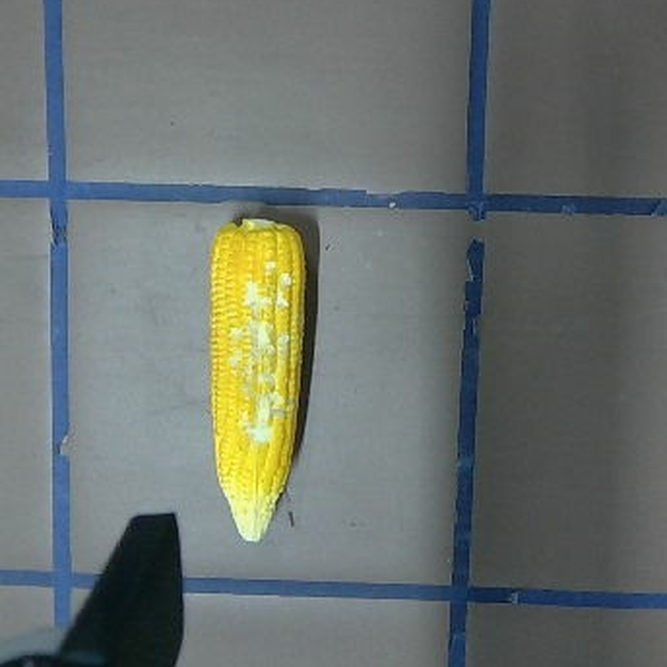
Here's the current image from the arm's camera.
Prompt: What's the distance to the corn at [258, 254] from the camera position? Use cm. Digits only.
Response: 47.4

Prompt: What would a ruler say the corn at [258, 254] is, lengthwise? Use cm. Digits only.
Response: 18.3

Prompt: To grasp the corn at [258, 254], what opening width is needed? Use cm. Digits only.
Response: 4.7

